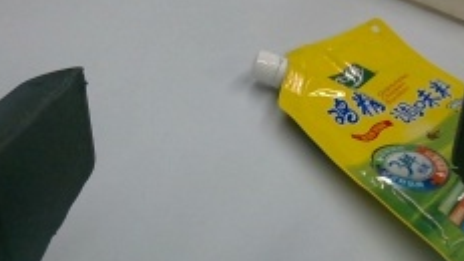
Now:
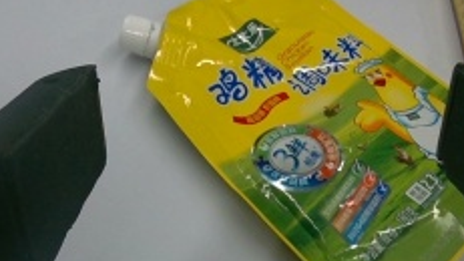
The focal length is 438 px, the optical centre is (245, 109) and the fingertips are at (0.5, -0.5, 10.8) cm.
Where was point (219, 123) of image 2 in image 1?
[341, 138]
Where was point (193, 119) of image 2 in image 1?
[320, 133]
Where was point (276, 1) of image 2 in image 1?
[371, 51]
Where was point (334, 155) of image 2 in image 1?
[442, 167]
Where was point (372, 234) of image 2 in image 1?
out of view
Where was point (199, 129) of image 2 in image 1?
[326, 140]
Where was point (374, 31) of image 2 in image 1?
[458, 78]
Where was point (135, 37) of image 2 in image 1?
[267, 67]
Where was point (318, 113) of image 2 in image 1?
[421, 136]
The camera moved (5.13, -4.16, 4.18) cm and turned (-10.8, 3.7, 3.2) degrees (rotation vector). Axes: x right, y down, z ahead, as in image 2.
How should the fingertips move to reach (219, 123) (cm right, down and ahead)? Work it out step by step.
In image 1: (341, 138)
Lens distortion: small
With the camera's turn undone = (341, 138) rotated by (10.8, -3.7, -3.2) degrees = (311, 51)
Parallax in x = 311 - 219 = 92 px
Pixels from centre = 311 - 245 = 66 px
Depth = (focal length * move right - pixels from centre * move ahead) / parallax = (438 * 5.13 - 66 * 4.18) / 92 = (2246.94 - 275.88) / 92 = 1971.06 / 92 = 21.4 cm
Right of the camera = (x - centre x) * depth / focal length = (219 - 245) * 21.4 / 438 = -1.3 cm
Down from the camera = (y - centre y) * depth / focal length = (123 - 109) * 21.4 / 438 = 0.7 cm
Offset = (right, down, depth) - fingertips = (-1.3, 0.7, 21.4) - (0.5, -0.5, 10.8) = (-1.8, 1.2, 10.6) cm
If I closed now, would that point be between the fingertips? no
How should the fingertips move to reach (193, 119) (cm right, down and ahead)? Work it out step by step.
In image 1: (320, 133)
Lens distortion: small
With the camera's turn undone = (320, 133) rotated by (10.8, -3.7, -3.2) degrees = (291, 47)
Parallax in x = 291 - 193 = 98 px
Pixels from centre = 291 - 245 = 46 px
Depth = (focal length * move right - pixels from centre * move ahead) / parallax = (438 * 5.13 - 46 * 4.18) / 98 = (2246.94 - 192.28) / 98 = 2054.66 / 98 = 21.0 cm
Right of the camera = (x - centre x) * depth / focal length = (193 - 245) * 21.0 / 438 = -2.5 cm
Down from the camera = (y - centre y) * depth / focal length = (119 - 109) * 21.0 / 438 = 0.5 cm
Offset = (right, down, depth) - fingertips = (-2.5, 0.5, 21.0) - (0.5, -0.5, 10.8) = (-3.0, 1.0, 10.2) cm
If I closed now, would that point be between the fingertips? no
